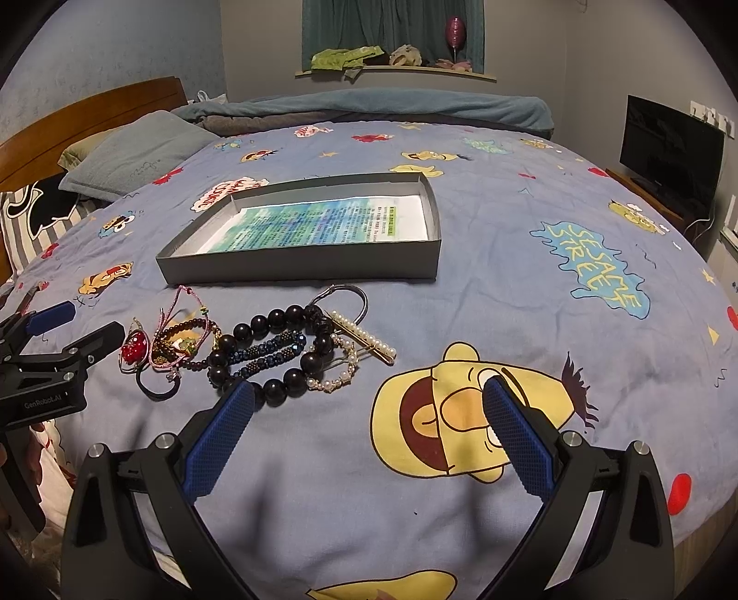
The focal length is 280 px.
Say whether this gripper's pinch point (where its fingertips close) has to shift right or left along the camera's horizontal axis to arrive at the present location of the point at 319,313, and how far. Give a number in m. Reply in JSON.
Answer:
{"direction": "left", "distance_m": 0.033}

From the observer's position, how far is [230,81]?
5.637ft

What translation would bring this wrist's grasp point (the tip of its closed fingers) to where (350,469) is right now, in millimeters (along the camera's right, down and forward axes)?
(-9, 54, 6)

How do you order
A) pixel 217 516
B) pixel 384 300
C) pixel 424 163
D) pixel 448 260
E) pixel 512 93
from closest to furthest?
pixel 217 516 → pixel 384 300 → pixel 448 260 → pixel 424 163 → pixel 512 93

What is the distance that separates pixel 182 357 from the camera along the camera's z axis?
19.6 centimetres

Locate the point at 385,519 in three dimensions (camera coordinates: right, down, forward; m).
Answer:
(0.011, 0.109, 0.113)

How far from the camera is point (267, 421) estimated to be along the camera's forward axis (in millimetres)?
158

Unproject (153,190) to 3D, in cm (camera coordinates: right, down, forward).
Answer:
(-57.6, -30.7, 57.2)

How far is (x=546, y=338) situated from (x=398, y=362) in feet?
0.37

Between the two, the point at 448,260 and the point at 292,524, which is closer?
the point at 292,524

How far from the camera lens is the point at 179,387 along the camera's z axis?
0.583ft

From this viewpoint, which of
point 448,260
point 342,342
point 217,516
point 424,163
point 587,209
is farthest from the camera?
point 424,163

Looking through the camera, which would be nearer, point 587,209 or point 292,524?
point 292,524

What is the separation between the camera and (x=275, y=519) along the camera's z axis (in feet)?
0.37

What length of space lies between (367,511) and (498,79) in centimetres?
263.3

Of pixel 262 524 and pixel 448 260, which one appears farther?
pixel 448 260

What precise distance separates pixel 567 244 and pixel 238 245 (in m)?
0.39

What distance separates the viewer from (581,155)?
4.680 feet

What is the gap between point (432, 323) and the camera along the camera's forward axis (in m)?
0.19

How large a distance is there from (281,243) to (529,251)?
0.27 meters

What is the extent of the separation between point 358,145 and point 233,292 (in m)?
0.61

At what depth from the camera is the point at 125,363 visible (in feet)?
0.63

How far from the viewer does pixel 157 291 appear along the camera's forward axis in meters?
0.26

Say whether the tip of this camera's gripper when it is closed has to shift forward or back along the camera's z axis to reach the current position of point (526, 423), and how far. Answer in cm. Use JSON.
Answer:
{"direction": "back", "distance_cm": 5.5}

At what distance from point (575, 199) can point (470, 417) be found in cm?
46.3

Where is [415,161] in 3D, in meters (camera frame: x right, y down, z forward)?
(0.105, -0.289, 0.525)

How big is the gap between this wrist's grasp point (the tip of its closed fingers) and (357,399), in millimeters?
39
